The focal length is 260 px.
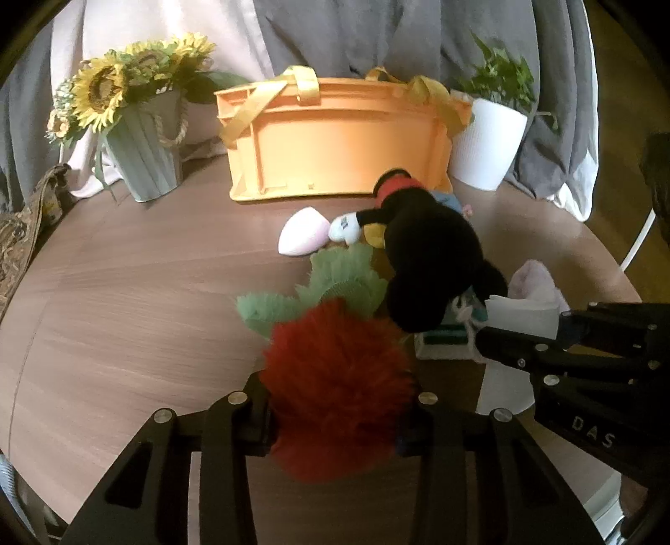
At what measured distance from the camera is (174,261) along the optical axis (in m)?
0.223

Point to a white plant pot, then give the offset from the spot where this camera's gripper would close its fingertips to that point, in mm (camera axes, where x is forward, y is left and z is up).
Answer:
(488, 142), offset (163, -236, 251)

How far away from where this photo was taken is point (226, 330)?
17.4 centimetres

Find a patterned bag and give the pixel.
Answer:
(16, 234)

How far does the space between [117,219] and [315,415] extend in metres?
0.426

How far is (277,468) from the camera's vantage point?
11.4 centimetres

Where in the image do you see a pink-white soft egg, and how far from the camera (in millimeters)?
(303, 236), 209 millimeters

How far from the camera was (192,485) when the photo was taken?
9.7 cm

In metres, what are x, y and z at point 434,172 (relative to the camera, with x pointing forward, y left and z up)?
(0.288, -0.130, 0.144)

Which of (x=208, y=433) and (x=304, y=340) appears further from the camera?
(x=304, y=340)

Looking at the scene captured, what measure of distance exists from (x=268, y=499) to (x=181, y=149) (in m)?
0.447

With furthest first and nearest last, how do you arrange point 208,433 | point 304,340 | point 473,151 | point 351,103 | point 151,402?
point 473,151 → point 351,103 → point 151,402 → point 304,340 → point 208,433

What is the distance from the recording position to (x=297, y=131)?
0.236 meters

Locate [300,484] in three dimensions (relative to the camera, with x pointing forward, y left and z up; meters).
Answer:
(0.108, 0.017, -0.108)

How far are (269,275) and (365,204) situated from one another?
0.150 meters

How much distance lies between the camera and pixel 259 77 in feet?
1.125

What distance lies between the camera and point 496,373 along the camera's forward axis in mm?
114

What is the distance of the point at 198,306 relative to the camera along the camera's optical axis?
0.615ft

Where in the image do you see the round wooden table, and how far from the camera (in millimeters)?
(125, 293), 193 millimeters

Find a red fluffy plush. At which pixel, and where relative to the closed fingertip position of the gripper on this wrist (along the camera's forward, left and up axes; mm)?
[335,377], offset (-53, -1, 6)

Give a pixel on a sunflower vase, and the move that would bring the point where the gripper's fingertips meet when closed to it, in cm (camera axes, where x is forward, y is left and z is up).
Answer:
(142, 159), offset (13.2, 27.4, 21.6)

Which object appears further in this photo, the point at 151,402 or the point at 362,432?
the point at 151,402

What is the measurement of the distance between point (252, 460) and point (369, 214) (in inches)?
6.93
